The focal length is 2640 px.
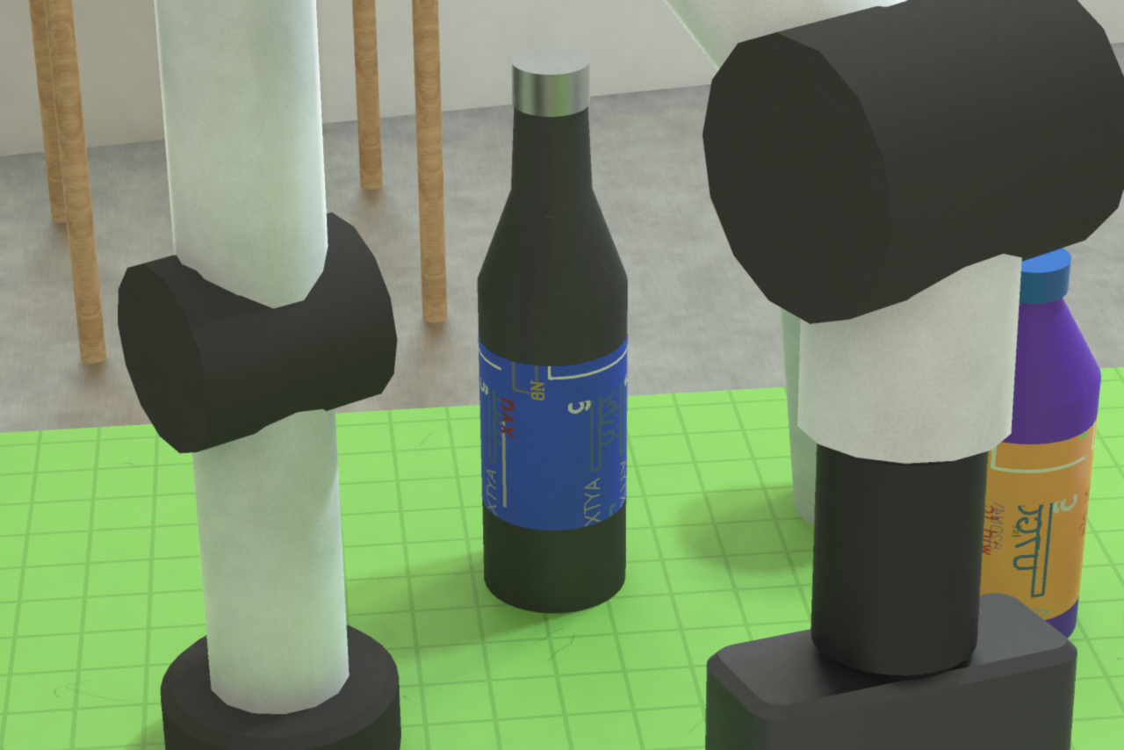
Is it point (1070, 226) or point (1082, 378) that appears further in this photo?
point (1082, 378)

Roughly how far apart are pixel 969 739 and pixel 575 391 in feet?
1.32

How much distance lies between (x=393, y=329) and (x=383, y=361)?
0.01m

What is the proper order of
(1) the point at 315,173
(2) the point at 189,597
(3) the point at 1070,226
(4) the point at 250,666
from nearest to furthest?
(3) the point at 1070,226 → (1) the point at 315,173 → (4) the point at 250,666 → (2) the point at 189,597

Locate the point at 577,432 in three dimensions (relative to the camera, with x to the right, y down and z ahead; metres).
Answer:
(0.006, 0.023, 1.051)

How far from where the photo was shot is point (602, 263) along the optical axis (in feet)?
3.38

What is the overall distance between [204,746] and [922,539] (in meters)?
0.40

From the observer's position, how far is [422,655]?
106.2 centimetres

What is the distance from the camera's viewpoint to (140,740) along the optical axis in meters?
1.01

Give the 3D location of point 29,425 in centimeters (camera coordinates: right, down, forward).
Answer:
(-55.3, 5.2, 274.5)

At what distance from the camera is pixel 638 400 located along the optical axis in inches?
49.27

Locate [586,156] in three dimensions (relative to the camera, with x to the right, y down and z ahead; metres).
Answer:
(0.009, -0.084, 1.019)

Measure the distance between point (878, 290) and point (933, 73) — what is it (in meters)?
0.05

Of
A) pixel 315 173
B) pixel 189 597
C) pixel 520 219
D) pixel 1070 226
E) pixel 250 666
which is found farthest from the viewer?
pixel 189 597

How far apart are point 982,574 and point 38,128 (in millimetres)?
2501

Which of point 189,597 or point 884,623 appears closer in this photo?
point 884,623

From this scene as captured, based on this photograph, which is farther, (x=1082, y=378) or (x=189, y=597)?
(x=189, y=597)

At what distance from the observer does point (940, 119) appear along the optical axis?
58.0 centimetres

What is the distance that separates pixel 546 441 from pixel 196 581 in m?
0.17

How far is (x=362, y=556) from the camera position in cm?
112.9

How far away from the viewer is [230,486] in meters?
0.92

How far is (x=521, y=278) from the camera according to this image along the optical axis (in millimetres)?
1025

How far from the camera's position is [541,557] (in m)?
1.08
